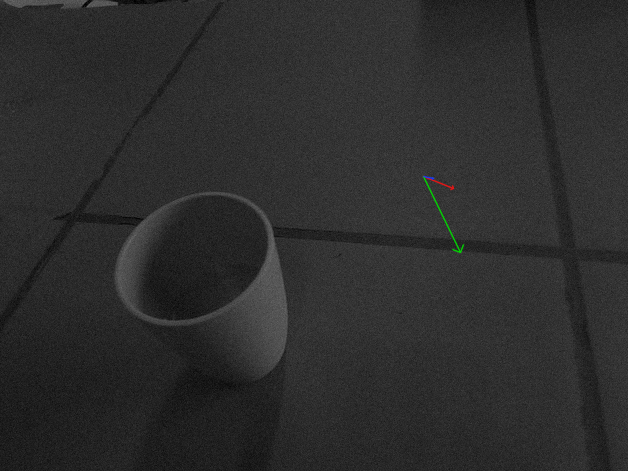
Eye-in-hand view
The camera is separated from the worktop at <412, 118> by 16.8 inches.
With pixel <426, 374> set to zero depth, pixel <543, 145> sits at 4.2 inches.
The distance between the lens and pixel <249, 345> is 9.5 inches.
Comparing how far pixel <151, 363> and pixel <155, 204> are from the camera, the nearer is pixel <151, 363>.
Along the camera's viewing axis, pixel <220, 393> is 11.2 inches out.
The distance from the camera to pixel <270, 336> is 10.0 inches.
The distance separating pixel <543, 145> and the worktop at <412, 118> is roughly 4.5 inches.
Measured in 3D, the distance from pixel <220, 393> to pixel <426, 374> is 5.0 inches.
